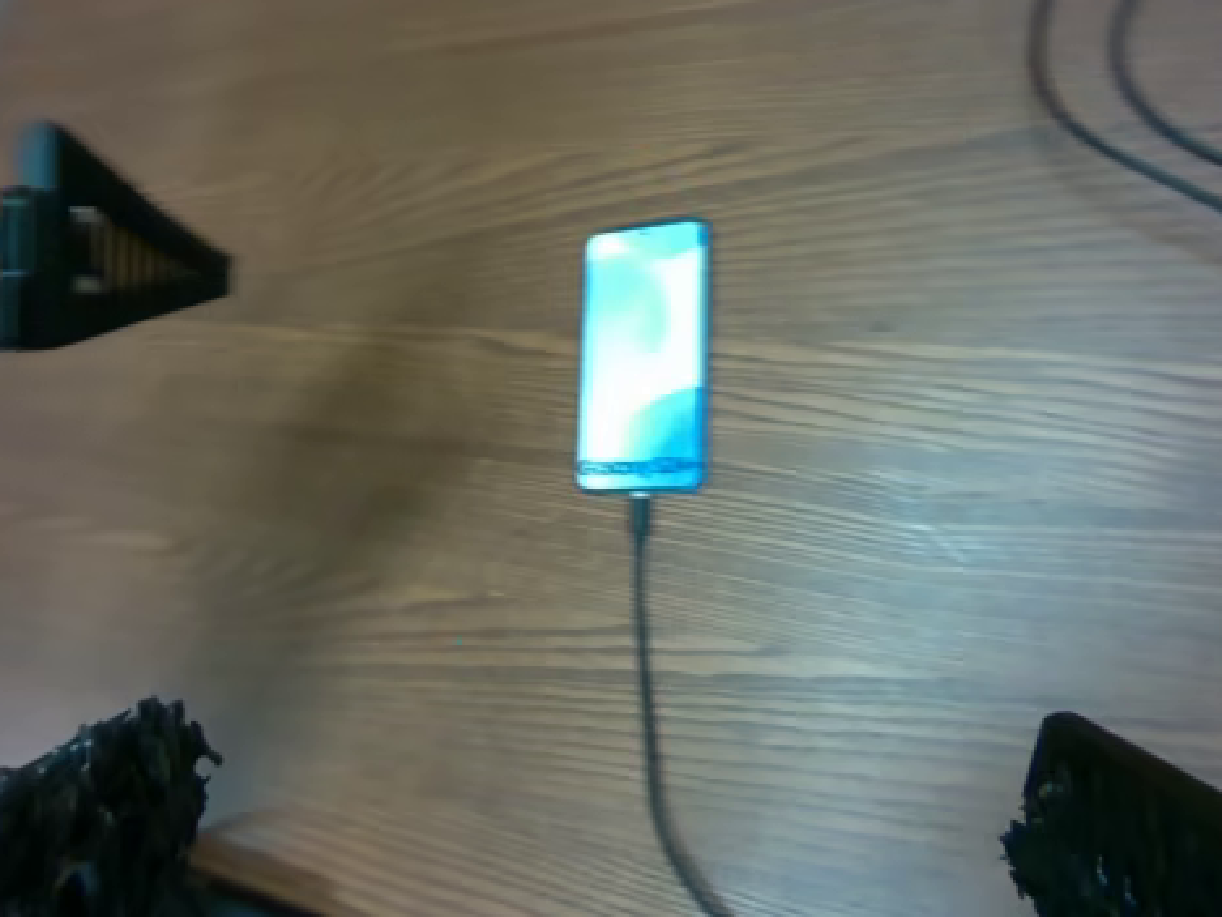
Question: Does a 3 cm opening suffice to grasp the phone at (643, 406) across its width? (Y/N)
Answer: N.

